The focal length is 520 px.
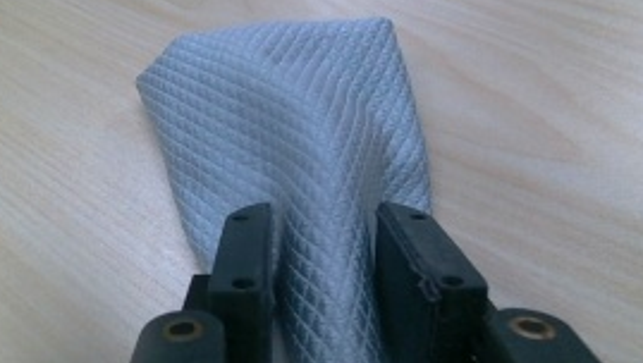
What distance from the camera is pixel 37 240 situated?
121 millimetres

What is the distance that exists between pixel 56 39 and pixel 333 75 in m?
0.107

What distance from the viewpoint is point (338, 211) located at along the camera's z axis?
0.088 metres

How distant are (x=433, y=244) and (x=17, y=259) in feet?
0.321

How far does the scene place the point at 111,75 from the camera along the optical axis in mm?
156

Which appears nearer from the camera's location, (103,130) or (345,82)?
(345,82)

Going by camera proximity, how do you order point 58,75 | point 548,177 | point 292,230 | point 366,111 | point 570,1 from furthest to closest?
point 570,1, point 58,75, point 548,177, point 366,111, point 292,230

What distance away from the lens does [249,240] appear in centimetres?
8.1

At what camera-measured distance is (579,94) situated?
0.153m

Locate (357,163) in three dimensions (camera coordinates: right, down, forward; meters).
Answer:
(0.006, -0.003, 0.097)

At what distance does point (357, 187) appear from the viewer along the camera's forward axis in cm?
9.4

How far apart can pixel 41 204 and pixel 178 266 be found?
0.140ft

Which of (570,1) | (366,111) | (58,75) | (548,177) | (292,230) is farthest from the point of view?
(570,1)

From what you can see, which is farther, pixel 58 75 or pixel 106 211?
pixel 58 75

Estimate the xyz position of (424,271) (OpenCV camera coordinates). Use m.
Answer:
(0.014, 0.013, 0.075)

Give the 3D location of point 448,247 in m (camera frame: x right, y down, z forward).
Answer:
(0.019, 0.010, 0.081)

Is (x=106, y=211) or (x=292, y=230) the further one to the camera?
(x=106, y=211)

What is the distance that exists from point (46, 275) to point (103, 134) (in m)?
0.044

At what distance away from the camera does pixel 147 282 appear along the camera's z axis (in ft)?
0.377

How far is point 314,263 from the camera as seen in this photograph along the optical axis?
84 mm

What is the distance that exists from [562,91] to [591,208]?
0.039 meters

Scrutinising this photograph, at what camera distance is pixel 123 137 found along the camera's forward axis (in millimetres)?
141
